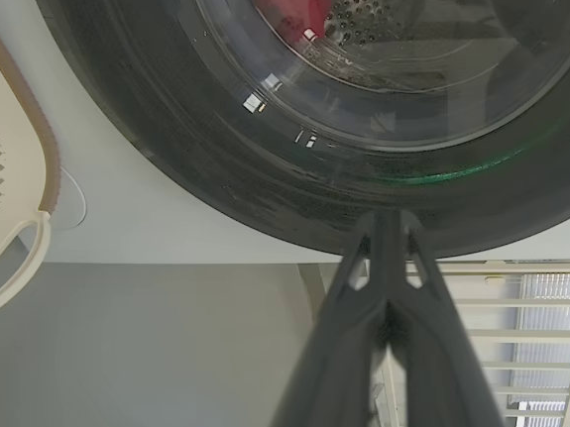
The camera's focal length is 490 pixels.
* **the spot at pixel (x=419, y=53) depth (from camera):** 40cm
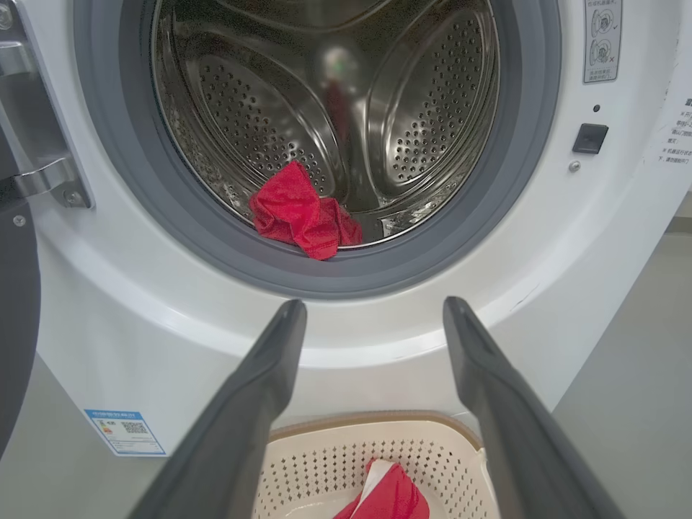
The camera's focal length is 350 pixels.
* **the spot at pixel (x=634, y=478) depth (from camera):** 46cm
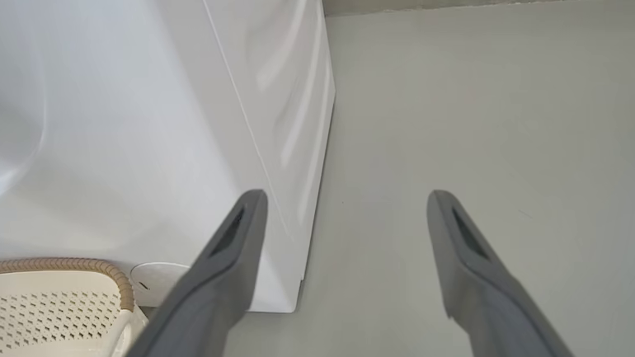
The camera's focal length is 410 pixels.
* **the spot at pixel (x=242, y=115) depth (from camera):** 31cm
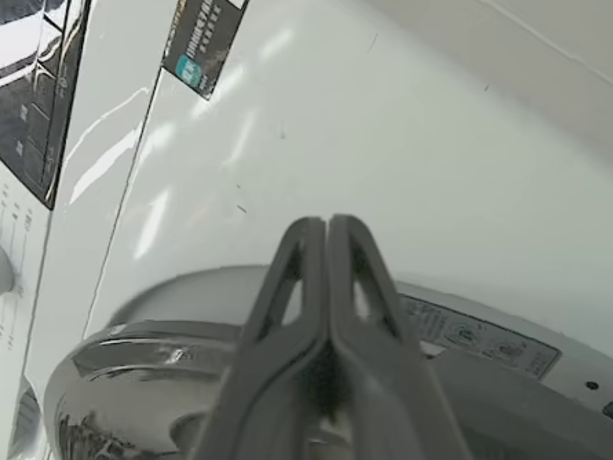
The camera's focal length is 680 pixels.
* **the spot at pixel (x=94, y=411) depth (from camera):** 35cm
